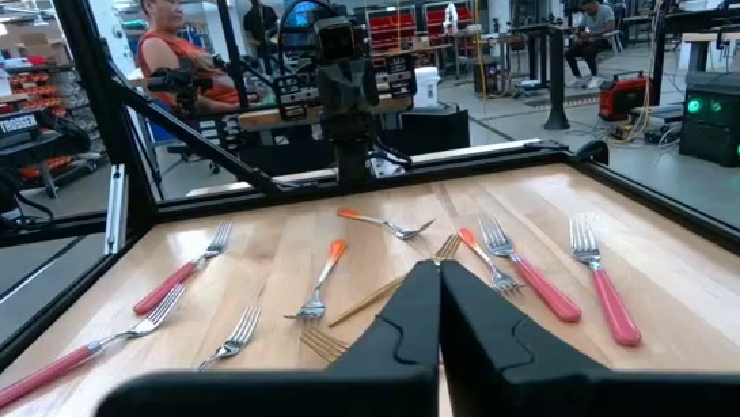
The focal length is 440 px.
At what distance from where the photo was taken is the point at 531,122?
14.025 ft

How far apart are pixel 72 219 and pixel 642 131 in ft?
13.98

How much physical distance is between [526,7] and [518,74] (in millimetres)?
740

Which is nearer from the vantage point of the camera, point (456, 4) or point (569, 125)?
point (569, 125)

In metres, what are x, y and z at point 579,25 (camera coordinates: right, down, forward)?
(2.120, -1.857, 4.378)

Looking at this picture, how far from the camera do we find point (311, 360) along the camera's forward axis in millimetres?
364

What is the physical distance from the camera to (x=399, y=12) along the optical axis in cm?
461.2

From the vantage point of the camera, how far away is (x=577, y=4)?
14.186 feet

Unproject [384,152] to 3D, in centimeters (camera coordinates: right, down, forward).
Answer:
(2.9, -10.5, 83.9)

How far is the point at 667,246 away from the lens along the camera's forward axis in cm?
44.7

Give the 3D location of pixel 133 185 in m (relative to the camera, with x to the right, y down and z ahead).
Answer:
(-0.380, -0.037, 0.727)

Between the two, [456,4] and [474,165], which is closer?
[474,165]

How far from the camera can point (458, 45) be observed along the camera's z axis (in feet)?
15.42

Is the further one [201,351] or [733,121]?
[733,121]

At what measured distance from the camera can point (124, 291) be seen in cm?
53.9

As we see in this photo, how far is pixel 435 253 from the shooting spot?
0.51 meters

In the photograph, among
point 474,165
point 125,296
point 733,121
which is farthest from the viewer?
point 733,121

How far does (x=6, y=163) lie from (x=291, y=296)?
0.61 meters

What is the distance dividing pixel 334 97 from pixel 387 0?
4.51 m

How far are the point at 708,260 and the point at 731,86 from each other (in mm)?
3591

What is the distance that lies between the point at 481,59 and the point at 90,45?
4.50 meters

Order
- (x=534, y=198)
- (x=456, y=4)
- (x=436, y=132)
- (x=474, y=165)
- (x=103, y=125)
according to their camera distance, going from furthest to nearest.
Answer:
1. (x=456, y=4)
2. (x=436, y=132)
3. (x=474, y=165)
4. (x=103, y=125)
5. (x=534, y=198)

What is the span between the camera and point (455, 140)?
2.47m
